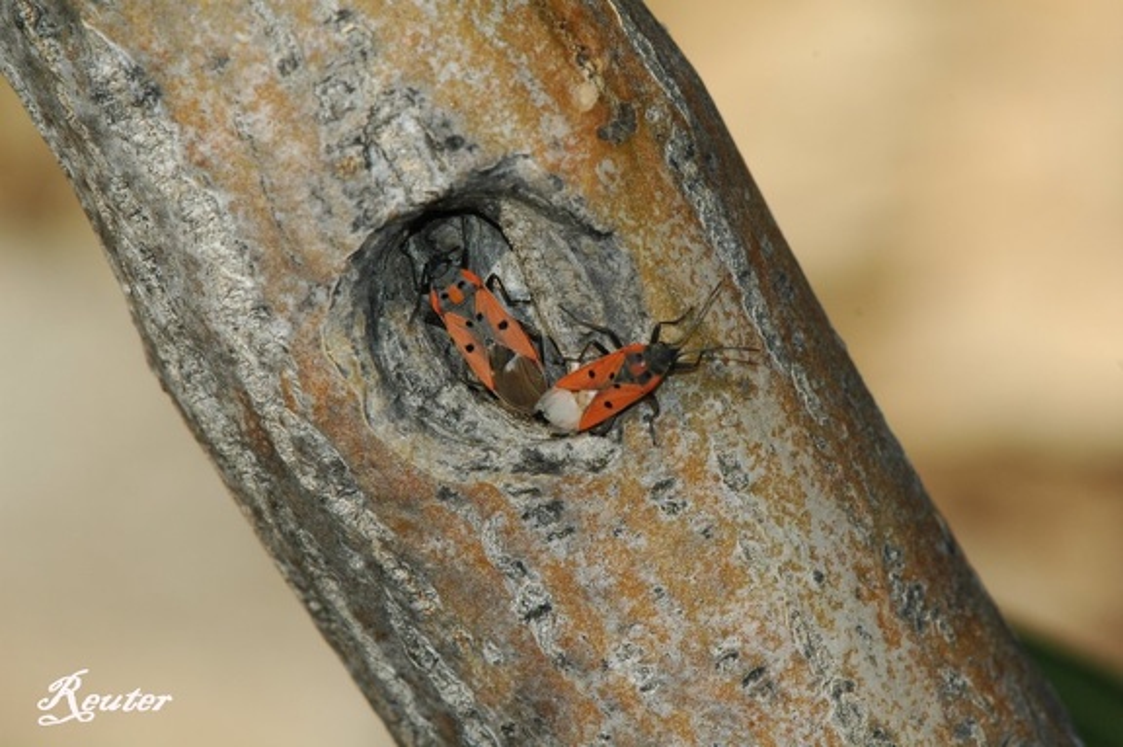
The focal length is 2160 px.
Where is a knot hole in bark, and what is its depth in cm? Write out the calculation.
Pixel: (431, 359)
Edge pixels: (385, 441), (564, 215)
Span in the image = sqrt((564 - 385)^2 + (441 - 215)^2) = 288 px
Actual span ≈ 1.5 cm
Distance from the camera = focal length * actual span / span in the image = 2160 * 1.5 / 288 = 11.2 cm
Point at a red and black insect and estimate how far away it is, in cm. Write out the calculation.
Pixel: (622, 375)
Edge pixels: (544, 416), (720, 289)
Span in the image = sqrt((720 - 544)^2 + (416 - 289)^2) = 217 px
Actual span ≈ 1.1 cm
Distance from the camera = focal length * actual span / span in the image = 2160 * 1.1 / 217 = 10.9 cm
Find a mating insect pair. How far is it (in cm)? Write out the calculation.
Pixel: (525, 357)
Edge pixels: (439, 318), (747, 350)
Span in the image = sqrt((747 - 439)^2 + (350 - 318)^2) = 310 px
Actual span ≈ 1.7 cm
Distance from the camera = focal length * actual span / span in the image = 2160 * 1.7 / 310 = 11.8 cm
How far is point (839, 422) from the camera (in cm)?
12.1
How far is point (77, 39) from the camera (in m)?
0.110
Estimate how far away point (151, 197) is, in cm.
11.2
